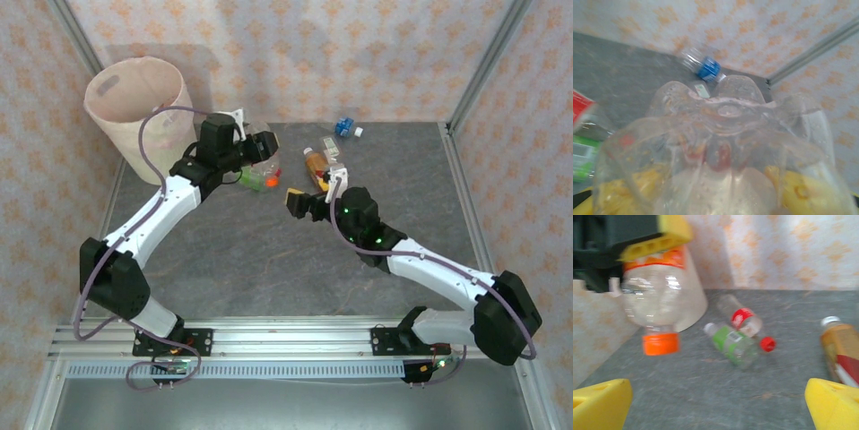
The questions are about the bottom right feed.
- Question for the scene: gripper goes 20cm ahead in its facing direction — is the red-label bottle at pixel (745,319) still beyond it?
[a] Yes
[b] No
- [a]
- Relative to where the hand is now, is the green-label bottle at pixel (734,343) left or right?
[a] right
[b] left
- [a]
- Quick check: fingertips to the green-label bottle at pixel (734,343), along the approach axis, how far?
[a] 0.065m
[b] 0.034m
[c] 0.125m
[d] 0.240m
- [d]
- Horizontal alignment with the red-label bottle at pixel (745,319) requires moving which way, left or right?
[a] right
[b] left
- [a]
